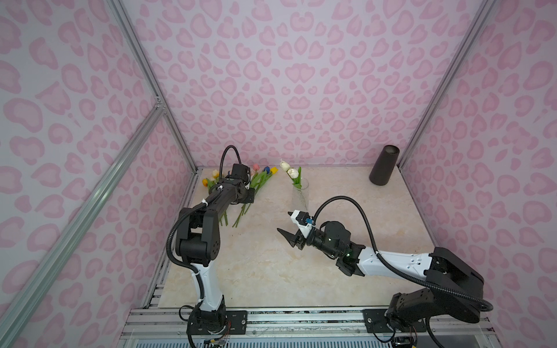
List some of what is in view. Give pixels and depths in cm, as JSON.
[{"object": "diagonal aluminium frame bar", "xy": [129, 146], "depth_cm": 74.6}, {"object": "black tapered vase", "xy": [383, 168], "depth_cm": 107.9}, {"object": "yellow tulip", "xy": [272, 171], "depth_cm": 117.7}]
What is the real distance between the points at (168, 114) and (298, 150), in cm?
64.5
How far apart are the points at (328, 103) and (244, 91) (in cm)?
37.6
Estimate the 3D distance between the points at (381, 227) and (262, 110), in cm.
76.5
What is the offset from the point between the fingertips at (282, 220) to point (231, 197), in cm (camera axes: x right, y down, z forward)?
-16.2, -8.3, -5.9
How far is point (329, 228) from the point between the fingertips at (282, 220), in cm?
19.5
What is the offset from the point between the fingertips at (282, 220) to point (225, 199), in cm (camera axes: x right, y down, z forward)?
-16.8, -8.0, -9.7
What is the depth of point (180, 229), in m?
0.530
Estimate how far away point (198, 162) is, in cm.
124.2
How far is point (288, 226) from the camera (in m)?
0.993
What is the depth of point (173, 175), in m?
1.077
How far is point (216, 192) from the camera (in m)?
0.645
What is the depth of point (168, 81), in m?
0.894
